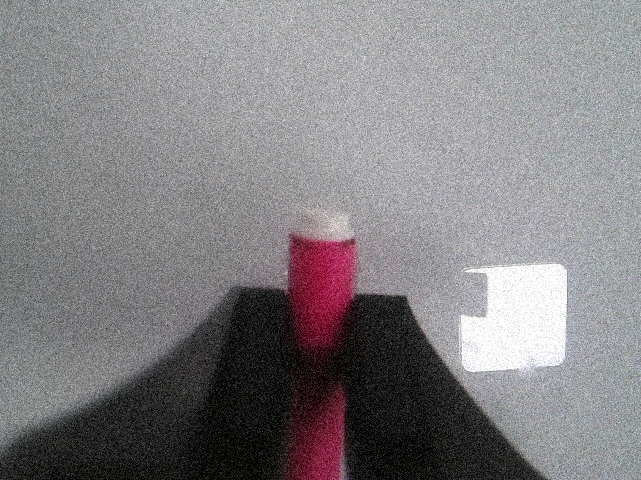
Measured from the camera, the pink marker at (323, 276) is 4.1 inches away.
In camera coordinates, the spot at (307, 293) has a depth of 4.2 inches.
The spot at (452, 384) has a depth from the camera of 3.3 inches.
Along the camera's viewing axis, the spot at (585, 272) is 6.5 inches out.
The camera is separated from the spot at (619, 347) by 6.7 inches.
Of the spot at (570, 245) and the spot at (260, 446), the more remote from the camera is the spot at (570, 245).
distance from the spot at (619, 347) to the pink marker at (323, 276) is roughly 4.9 inches
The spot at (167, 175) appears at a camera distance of 6.2 inches.
